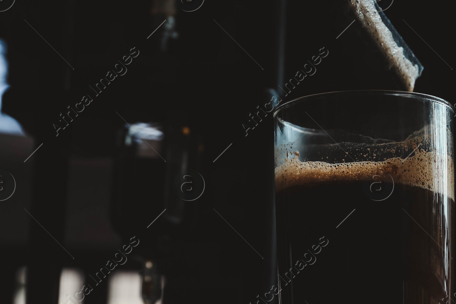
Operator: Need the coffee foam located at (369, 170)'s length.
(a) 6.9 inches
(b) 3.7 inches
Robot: b
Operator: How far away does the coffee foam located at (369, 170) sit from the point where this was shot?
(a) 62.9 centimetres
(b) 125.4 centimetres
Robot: a
